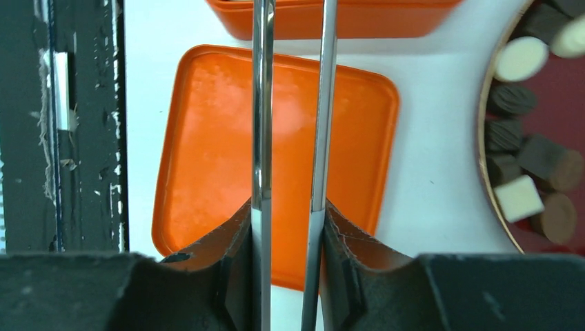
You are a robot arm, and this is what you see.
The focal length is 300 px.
Relative to the end effector, the orange lid near <203, 189> falls on the left.
In the pointing direction, the distance still to close between the jaws and the orange lid near <203, 189> is 6.7 cm.
